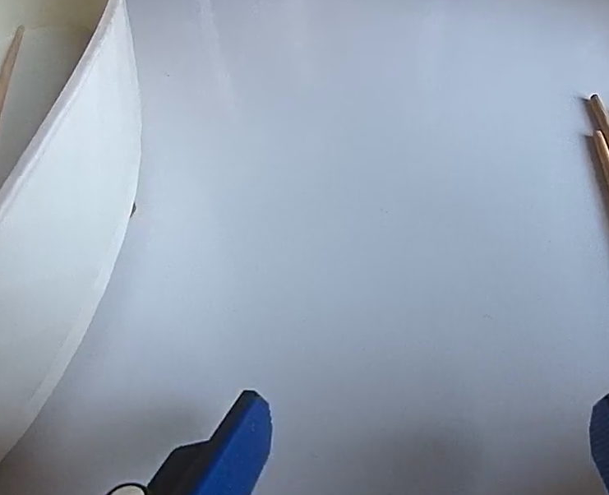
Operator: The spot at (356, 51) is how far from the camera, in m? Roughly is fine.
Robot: about 0.24 meters
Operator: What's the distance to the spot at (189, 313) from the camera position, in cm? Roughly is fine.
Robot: about 17 centimeters
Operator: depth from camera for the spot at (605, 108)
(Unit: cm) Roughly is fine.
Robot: about 20 centimeters
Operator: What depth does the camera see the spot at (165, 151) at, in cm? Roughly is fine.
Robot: about 22 centimeters
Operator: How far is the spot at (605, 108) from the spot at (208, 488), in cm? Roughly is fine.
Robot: about 23 centimeters
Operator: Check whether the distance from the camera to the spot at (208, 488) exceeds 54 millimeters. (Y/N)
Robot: Y
